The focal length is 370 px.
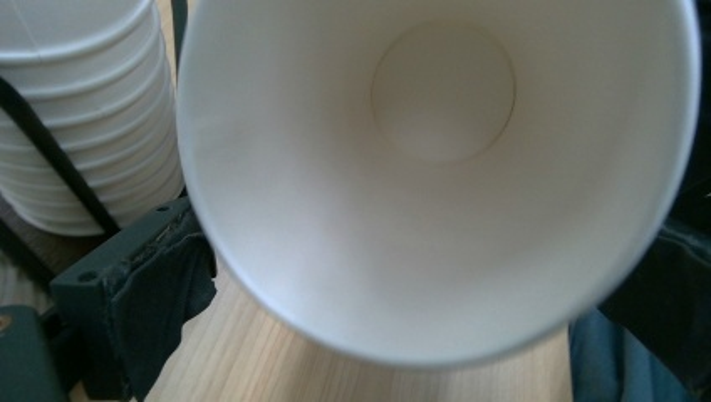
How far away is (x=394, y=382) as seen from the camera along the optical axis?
0.671ft

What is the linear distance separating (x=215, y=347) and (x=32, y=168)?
0.377ft

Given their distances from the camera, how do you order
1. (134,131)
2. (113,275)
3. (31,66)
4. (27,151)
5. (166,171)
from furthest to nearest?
(166,171)
(134,131)
(27,151)
(31,66)
(113,275)

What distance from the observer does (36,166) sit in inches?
5.59

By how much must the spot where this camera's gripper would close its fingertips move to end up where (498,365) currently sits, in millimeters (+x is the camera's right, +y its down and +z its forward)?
(80, 101, 116)

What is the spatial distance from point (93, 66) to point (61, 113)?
0.021m

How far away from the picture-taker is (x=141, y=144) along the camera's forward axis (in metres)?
0.163

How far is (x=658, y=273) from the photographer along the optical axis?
0.065 metres

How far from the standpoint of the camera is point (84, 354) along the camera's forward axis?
60 mm

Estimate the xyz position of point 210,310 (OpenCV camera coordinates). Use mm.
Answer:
(-80, 60, 199)

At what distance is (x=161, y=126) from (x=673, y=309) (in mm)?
191

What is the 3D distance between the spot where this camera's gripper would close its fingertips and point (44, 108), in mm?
119

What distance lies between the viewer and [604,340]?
0.251m

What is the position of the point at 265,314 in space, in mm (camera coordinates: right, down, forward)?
(-51, 64, 206)

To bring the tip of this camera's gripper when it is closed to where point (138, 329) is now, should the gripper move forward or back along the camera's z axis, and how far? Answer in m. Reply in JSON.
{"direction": "back", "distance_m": 0.047}

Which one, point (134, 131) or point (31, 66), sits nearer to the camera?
point (31, 66)

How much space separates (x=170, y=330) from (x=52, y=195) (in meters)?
0.131

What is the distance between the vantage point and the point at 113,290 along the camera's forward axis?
6.0 centimetres

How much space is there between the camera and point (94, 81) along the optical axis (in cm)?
12.5

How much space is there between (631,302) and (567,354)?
0.212 m

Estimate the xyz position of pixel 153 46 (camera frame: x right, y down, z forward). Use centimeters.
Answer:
(-8.1, -6.2, 14.5)

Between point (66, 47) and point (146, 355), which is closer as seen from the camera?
point (146, 355)

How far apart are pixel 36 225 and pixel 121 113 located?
0.092 m

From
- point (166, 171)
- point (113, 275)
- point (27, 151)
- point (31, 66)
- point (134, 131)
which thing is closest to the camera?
point (113, 275)

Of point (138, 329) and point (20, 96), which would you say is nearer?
point (138, 329)

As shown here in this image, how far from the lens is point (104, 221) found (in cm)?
17.7

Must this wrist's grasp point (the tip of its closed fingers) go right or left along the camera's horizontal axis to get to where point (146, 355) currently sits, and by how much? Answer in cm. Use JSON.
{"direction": "left", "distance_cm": 4.9}
